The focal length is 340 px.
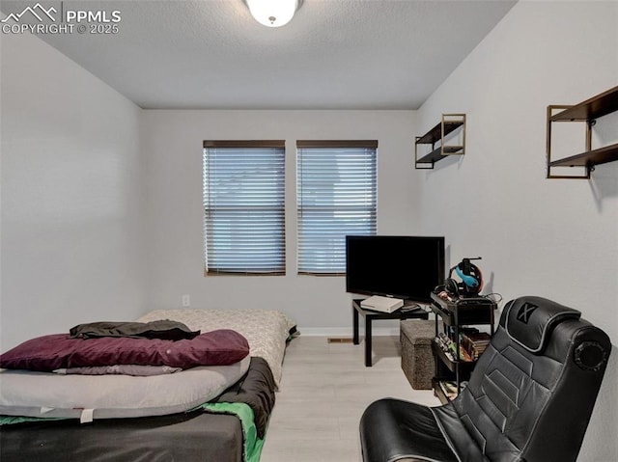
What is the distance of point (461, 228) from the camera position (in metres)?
2.82

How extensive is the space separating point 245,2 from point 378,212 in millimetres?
2678

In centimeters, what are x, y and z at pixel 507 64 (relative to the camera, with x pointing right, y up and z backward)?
(124, 104, -212)

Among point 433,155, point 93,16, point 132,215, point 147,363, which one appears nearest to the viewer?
point 147,363

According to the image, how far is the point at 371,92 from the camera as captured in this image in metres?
3.44

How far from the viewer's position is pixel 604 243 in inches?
55.4

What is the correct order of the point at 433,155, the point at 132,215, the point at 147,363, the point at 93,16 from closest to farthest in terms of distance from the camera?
the point at 147,363 → the point at 93,16 → the point at 433,155 → the point at 132,215

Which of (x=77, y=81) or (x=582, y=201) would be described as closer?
(x=582, y=201)

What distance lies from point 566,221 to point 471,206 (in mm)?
1000

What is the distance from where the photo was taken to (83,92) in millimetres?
2893

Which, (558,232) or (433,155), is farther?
(433,155)

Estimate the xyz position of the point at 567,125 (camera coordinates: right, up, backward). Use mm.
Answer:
(1235, 503, -1623)

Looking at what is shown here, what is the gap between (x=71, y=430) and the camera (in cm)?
161

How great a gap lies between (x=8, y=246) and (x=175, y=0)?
1834 mm

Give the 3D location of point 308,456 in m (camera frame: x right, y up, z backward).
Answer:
(0.00, -1.33, -2.00)

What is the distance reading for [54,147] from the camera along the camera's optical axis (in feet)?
8.36

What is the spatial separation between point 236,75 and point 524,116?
2.30 metres

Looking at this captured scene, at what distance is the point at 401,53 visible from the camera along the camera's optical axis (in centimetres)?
263

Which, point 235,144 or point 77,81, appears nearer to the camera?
point 77,81

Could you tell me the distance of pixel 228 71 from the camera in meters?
2.95

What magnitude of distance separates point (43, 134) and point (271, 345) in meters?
2.33

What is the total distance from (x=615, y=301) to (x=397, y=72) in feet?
7.81

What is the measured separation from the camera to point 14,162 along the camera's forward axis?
2184 millimetres
